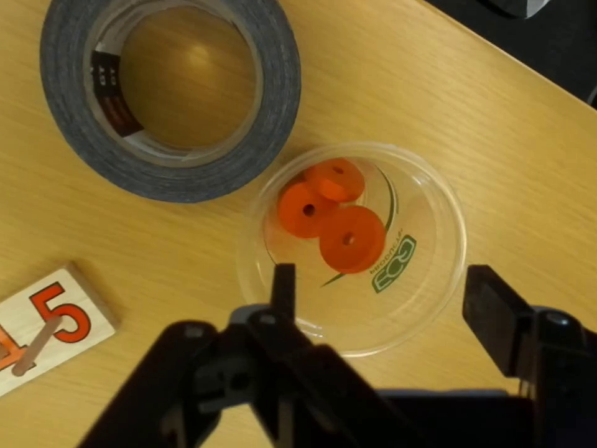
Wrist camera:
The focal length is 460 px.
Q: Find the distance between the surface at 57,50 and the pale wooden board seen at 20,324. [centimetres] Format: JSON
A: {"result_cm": 17.4}
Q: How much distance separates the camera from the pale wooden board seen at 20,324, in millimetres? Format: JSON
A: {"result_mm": 286}
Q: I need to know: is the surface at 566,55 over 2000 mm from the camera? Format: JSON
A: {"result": false}
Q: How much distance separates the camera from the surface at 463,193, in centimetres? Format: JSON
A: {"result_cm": 29.8}
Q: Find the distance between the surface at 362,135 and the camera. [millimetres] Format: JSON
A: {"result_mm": 280}
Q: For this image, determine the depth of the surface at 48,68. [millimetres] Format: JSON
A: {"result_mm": 211}
